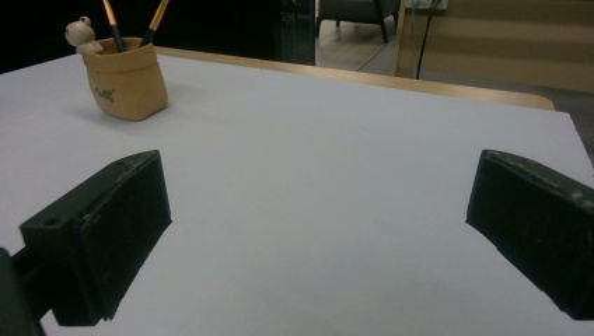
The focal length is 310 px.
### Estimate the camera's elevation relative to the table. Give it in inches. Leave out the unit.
6.2

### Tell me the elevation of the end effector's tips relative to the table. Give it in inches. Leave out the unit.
3.4

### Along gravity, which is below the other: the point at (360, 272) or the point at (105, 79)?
point at (360, 272)

